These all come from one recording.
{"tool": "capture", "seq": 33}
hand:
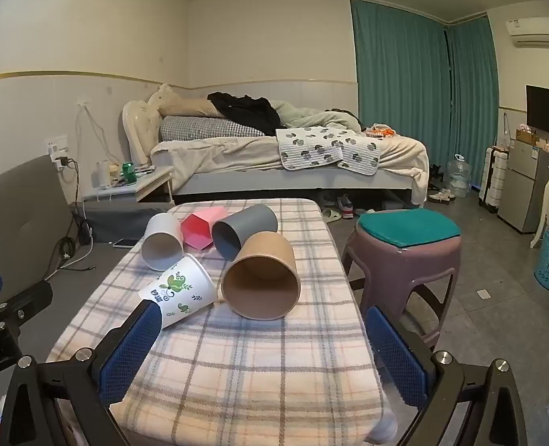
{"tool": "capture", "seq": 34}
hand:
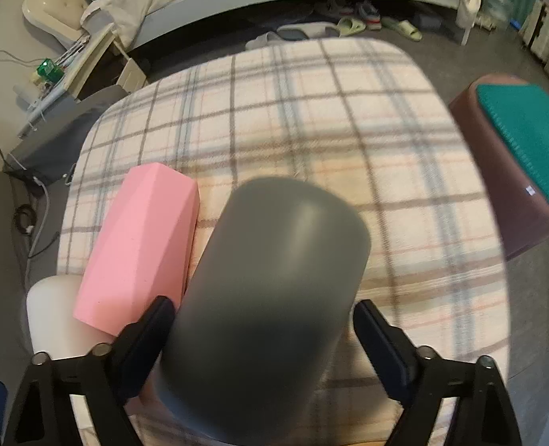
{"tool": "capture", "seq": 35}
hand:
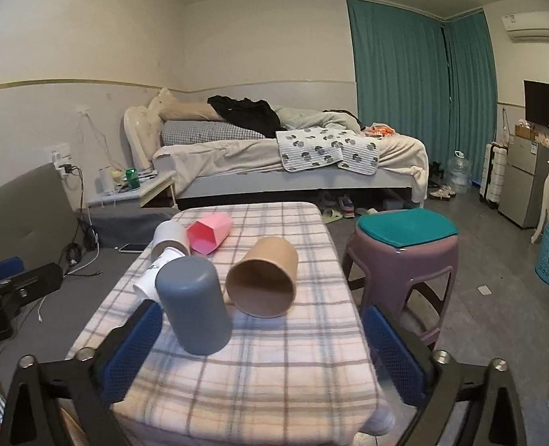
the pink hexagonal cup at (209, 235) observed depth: 44 centimeters
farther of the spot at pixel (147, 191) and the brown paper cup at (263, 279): the spot at pixel (147, 191)
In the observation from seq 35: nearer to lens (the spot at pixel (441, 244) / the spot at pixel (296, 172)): the spot at pixel (441, 244)
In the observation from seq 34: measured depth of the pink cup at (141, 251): 11 centimeters
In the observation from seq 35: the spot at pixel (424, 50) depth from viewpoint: 233 centimeters
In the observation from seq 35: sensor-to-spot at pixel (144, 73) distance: 160 centimeters
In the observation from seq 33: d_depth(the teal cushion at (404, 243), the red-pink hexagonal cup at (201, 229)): 9 centimeters
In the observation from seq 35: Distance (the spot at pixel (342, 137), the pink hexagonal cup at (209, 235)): 139 centimeters
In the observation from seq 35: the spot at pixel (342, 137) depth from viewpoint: 155 centimeters
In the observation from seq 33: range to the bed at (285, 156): 151 centimeters
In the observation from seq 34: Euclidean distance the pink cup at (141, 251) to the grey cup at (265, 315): 7 centimeters
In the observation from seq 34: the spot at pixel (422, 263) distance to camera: 13 centimeters
